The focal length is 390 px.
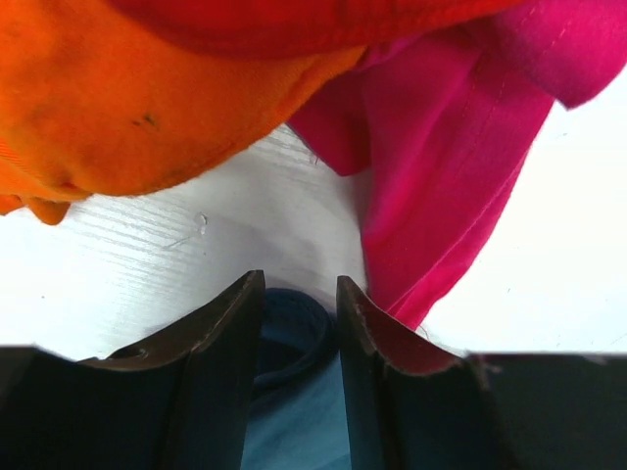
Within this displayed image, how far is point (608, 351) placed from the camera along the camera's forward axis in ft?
0.777

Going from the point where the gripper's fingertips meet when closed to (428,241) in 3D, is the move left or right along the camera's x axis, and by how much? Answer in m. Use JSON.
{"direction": "right", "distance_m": 0.050}

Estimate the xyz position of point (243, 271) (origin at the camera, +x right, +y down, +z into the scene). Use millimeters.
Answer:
(-30, 14, 171)

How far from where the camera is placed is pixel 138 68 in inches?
2.81

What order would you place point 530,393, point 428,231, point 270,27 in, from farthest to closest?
point 428,231 → point 270,27 → point 530,393

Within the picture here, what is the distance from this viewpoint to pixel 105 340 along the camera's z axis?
16.8cm

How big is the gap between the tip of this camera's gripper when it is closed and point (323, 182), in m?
0.046

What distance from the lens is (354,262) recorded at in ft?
0.593

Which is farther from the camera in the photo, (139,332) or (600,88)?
(139,332)

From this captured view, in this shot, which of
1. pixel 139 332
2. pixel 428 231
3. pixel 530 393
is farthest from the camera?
pixel 139 332

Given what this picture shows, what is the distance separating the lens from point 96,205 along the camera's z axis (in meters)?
0.150

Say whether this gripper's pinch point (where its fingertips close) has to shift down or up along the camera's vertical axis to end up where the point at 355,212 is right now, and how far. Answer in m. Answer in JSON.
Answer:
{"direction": "up", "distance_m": 0.029}

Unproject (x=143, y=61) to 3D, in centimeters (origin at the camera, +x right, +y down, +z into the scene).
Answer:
(-3.1, -3.3, 7.0)

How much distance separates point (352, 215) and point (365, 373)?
0.108m

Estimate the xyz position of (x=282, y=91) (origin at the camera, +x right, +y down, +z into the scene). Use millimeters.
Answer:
(-5, -28, 72)

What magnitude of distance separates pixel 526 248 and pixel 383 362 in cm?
16.6

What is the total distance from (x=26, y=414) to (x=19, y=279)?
0.494 ft

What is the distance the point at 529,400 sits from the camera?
0.101ft

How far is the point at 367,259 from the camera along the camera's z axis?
176 millimetres

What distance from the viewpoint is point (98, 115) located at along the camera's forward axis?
76mm

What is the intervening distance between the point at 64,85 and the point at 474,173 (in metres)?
0.104

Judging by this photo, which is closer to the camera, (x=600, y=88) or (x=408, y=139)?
(x=600, y=88)

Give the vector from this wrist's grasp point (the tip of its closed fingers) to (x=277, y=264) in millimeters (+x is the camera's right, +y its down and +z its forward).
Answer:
(-10, -6, 24)

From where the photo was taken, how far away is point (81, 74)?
0.072m

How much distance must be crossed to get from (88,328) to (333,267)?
110mm

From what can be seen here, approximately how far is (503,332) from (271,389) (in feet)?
0.455

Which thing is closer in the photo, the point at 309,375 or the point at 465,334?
the point at 309,375
